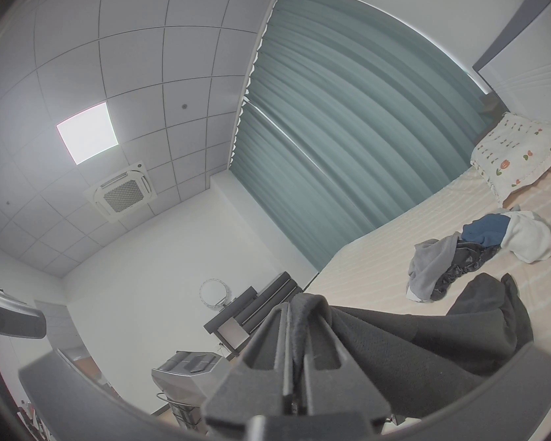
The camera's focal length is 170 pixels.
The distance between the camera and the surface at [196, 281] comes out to 2.84 m.
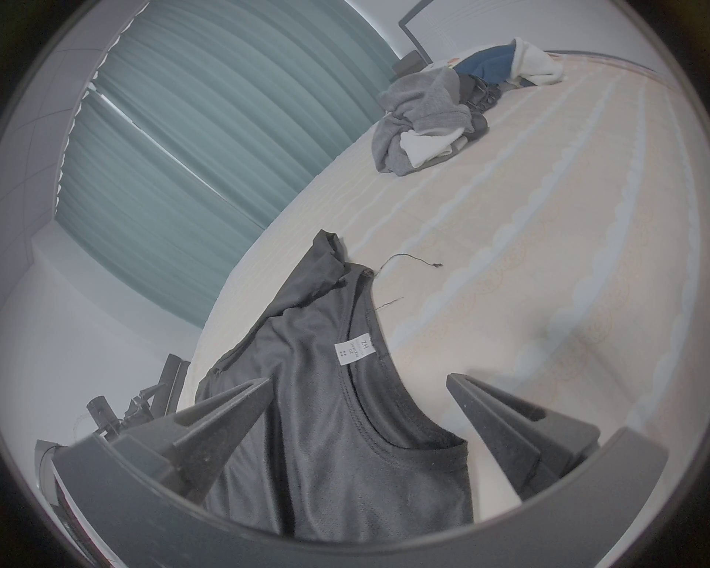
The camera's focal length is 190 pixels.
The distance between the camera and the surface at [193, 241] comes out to 1.38 m.
